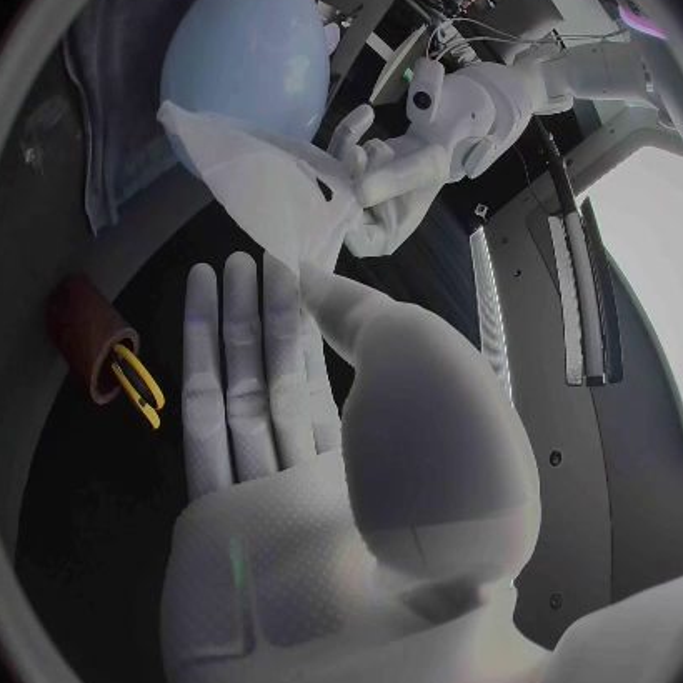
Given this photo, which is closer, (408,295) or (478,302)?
(408,295)

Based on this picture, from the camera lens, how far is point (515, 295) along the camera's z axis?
5.136 feet

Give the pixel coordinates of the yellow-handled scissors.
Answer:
[135, 385]

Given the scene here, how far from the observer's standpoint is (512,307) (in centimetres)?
156.2

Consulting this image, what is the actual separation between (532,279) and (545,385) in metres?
0.823

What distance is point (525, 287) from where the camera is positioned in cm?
149.9

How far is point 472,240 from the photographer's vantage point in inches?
93.55

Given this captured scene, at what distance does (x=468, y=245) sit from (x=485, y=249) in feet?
0.704

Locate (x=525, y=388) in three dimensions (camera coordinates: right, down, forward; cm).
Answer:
(128.9, 26.4, 122.0)

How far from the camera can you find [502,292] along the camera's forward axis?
1715 mm

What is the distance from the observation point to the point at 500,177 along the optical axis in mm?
1968

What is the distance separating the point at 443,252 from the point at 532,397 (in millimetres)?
1172

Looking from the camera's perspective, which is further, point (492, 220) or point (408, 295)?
point (492, 220)

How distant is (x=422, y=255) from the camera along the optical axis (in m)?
1.480

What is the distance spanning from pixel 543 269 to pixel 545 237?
33.8 centimetres

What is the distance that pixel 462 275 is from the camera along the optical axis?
1.843 metres

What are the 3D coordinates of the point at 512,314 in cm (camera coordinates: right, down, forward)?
(144.1, -19.6, 154.0)

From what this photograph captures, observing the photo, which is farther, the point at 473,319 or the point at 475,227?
the point at 475,227
